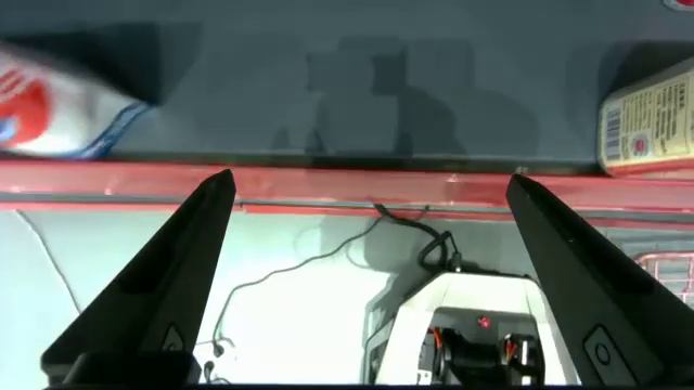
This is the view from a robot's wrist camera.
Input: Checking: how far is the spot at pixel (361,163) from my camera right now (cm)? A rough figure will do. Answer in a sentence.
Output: The spot at pixel (361,163) sits about 23 cm away.
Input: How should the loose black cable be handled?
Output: Move it gently, without tugging.
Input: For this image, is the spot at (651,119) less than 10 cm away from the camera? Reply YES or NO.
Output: NO
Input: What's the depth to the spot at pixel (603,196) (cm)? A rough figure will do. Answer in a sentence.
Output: The spot at pixel (603,196) sits about 23 cm away.
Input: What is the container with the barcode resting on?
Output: It is resting on the dark grey surface, near its red edge.
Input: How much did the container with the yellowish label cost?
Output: I can't tell its price from the photo.
